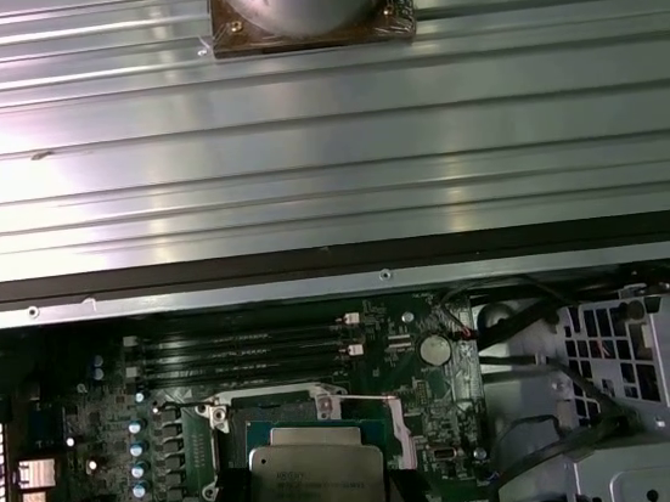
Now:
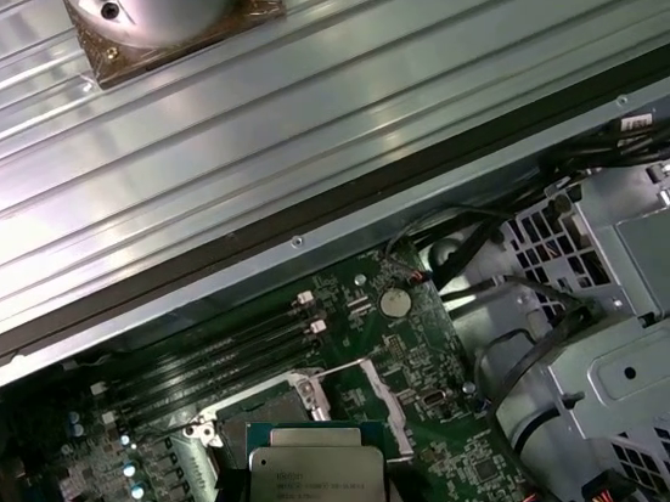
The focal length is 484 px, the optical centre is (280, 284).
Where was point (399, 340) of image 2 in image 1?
[427, 387]
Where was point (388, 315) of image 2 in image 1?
[424, 359]
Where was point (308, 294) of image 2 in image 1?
[355, 316]
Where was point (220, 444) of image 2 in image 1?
[227, 430]
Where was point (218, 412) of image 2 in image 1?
[233, 399]
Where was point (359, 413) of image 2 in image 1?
hidden
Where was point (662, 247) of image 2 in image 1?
out of view
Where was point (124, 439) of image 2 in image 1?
[139, 396]
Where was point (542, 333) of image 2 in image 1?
[569, 426]
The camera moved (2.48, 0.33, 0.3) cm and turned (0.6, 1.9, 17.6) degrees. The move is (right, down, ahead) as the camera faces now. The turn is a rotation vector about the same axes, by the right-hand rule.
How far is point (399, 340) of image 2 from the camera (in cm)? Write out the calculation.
Same point in image 1: (427, 387)
Lens distortion: small
Corrected for the turn = (427, 387) rotated by (-0.6, -1.9, -17.6) degrees = (435, 345)
Shift in x = 435 - 399 = 36 px
Pixels from centre = 435 - 280 = 155 px
Depth = (focal length * move right - pixels from centre * move ahead) / shift = (484 * 2.48 - 155 * 0.3) / 36 = (1200.32 - 46.5) / 36 = 1153.82 / 36 = 32.1 cm
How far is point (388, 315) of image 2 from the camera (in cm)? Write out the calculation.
Same point in image 1: (424, 359)
Lens distortion: small
Corrected for the turn = (424, 359) rotated by (-0.6, -1.9, -17.6) degrees = (424, 319)
Shift in x = 424 - 388 = 36 px
Pixels from centre = 424 - 280 = 144 px
Depth = (focal length * move right - pixels from centre * move ahead) / shift = (484 * 2.48 - 144 * 0.3) / 36 = (1200.32 - 43.2) / 36 = 1157.12 / 36 = 32.1 cm
